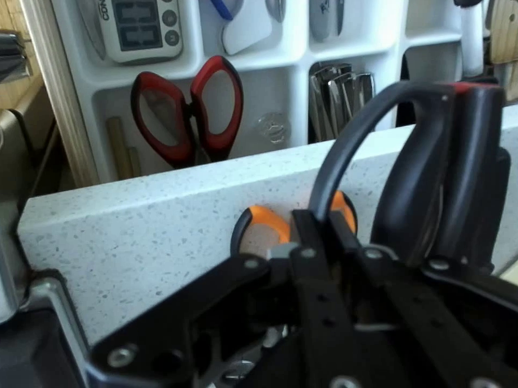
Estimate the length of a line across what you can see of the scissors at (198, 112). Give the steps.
Actual span ≈ 9.1 cm
Edge pixels: (136, 126), (243, 102)
Apparent span = √((243 - 136)² + (126 - 102)²) = 110 px
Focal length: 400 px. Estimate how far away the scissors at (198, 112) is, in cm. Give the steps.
Distance = focal length × actual span / apparent span = 400 × 9.1 / 110 = 33.1 cm
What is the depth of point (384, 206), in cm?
17.9
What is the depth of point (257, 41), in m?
0.34
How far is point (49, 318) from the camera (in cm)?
22.5
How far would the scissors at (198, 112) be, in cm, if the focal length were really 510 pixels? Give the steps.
Distance = focal length × actual span / apparent span = 510 × 9.1 / 110 = 42.2 cm
